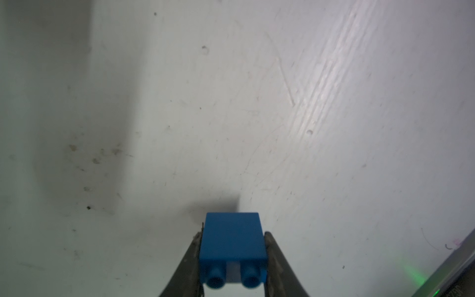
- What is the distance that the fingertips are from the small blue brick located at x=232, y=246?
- Approx. 1.9 centimetres.
